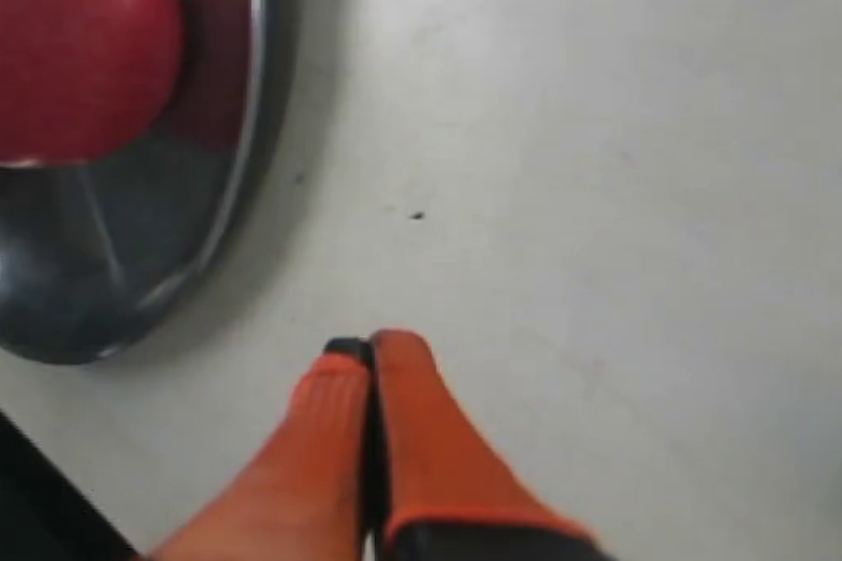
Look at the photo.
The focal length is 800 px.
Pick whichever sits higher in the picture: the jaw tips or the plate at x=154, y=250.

The plate at x=154, y=250

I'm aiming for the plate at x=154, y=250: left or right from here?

Left

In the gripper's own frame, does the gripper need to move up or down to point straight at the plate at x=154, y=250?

Down

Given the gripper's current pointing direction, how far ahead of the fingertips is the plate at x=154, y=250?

Roughly 0.130 metres

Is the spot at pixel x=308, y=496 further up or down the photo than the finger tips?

Down

